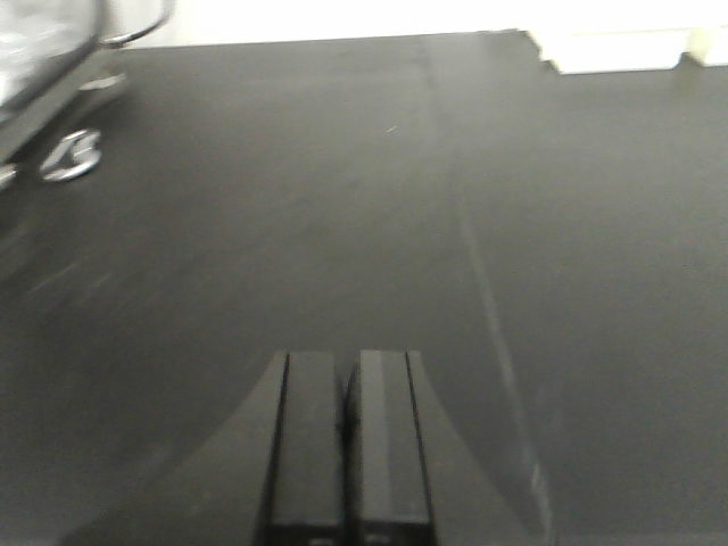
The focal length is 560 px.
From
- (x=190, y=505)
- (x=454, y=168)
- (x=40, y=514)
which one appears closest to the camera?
(x=190, y=505)

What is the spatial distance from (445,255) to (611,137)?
0.246 m

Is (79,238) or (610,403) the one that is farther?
(79,238)

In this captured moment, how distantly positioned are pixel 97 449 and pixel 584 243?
1.054 ft

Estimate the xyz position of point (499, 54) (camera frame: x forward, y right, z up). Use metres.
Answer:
(0.747, 0.198, 0.257)

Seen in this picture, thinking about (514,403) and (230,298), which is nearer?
(514,403)

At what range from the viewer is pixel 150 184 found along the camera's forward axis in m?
0.498

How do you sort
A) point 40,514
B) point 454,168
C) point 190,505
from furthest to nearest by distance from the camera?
1. point 454,168
2. point 40,514
3. point 190,505

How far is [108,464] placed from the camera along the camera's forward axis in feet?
0.868

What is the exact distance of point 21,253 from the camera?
411 millimetres

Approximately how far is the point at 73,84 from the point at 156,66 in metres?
0.143

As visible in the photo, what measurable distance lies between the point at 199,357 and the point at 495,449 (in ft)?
0.544

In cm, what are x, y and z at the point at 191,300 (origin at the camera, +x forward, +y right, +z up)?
(36.1, -10.2, -3.4)

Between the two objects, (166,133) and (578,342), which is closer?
(578,342)

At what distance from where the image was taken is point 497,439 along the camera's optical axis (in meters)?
0.265

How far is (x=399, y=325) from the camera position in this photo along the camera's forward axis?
0.332 m

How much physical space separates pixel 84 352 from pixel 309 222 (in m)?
0.182

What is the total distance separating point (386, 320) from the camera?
336 mm

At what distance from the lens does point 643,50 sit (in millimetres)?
644

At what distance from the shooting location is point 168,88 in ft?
2.305

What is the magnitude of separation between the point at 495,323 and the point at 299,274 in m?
0.132

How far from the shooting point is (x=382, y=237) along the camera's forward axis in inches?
16.21

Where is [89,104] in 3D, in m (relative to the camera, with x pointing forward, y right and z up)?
(0.666, -0.307, 0.170)
